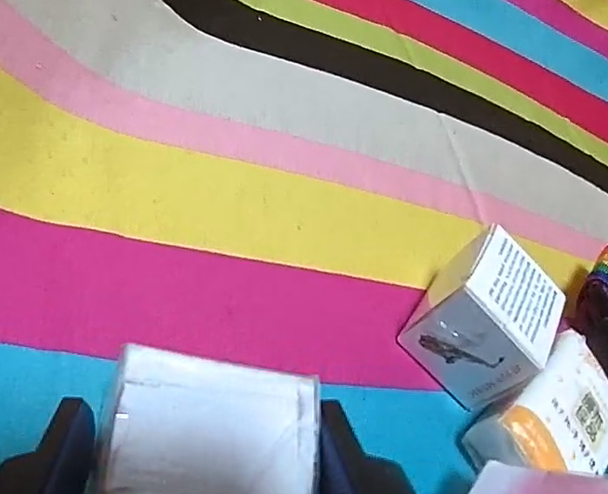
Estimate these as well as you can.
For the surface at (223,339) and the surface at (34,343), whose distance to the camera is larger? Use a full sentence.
Out of the surface at (223,339) and the surface at (34,343), the one further from the camera is the surface at (223,339).
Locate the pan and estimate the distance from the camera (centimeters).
I don't see any pan in this image.
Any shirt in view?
no
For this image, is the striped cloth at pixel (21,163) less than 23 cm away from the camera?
yes
